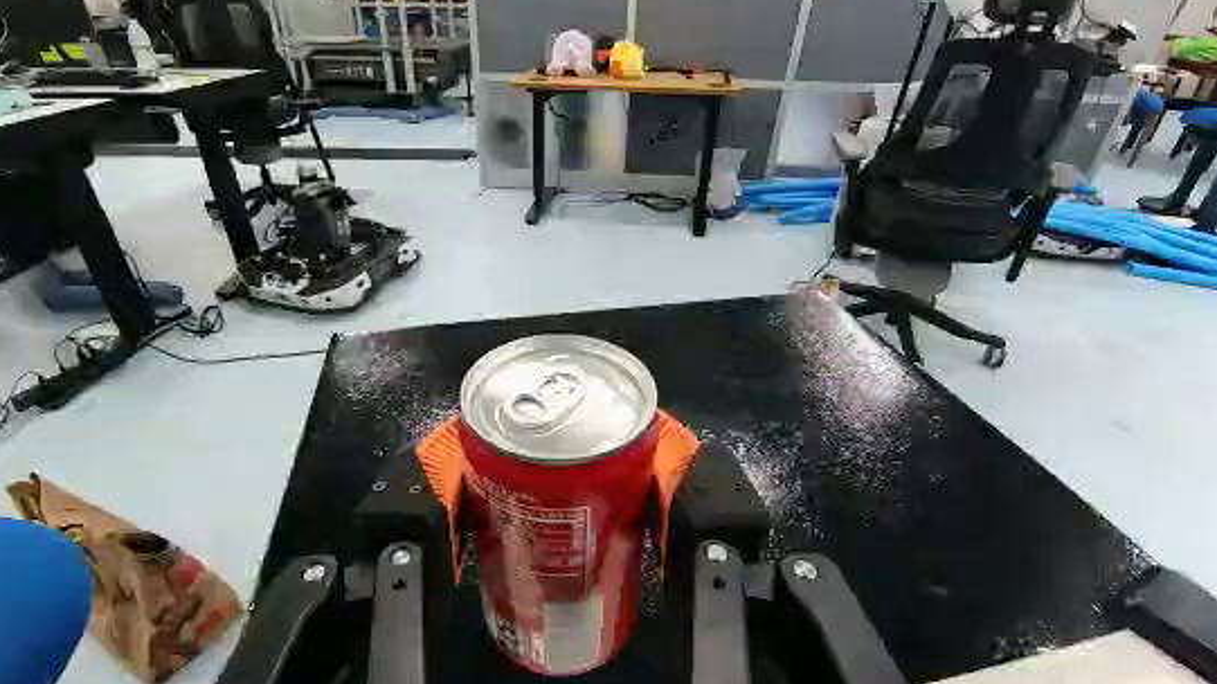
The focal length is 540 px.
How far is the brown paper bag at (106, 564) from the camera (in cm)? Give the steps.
Actual span ≈ 44.5 cm
Opposite edges: (13, 483), (203, 649)
Span in the image = √((203 − 13)² + (649 − 483)²) = 252 px
Depth = focal length × actual span ÷ span in the image = 540 × 44.5 ÷ 252 = 95.4 cm
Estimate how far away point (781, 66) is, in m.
2.747
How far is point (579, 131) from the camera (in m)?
3.054
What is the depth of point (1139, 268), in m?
2.374
